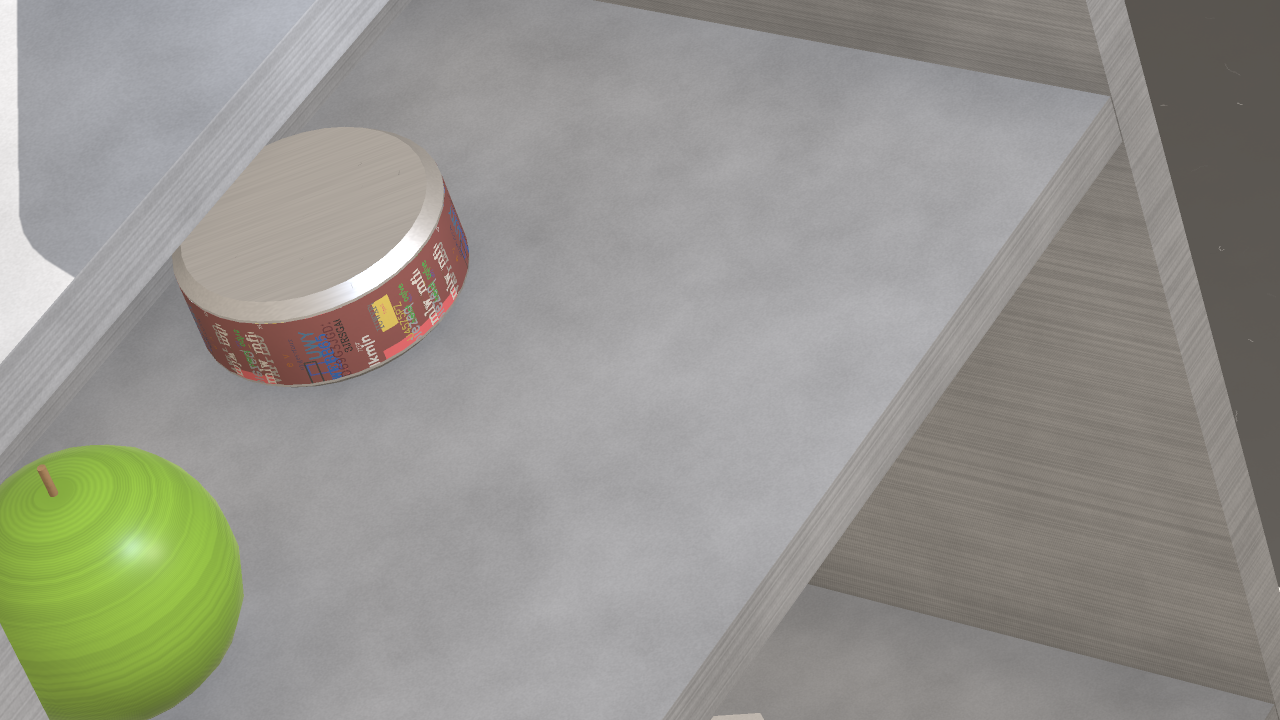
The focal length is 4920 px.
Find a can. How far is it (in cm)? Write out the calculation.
Location: (324, 258)
Opposite edges: (191, 312), (451, 201)
Apparent size = √((451 − 191)² + (312 − 201)²) = 283 px
True size ≈ 8.4 cm
Distance = focal length × true size / apparent size = 4920 × 8.4 / 283 = 146.0 cm
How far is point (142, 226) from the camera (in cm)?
110.1
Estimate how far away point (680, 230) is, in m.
1.468
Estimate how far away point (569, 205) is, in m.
1.491
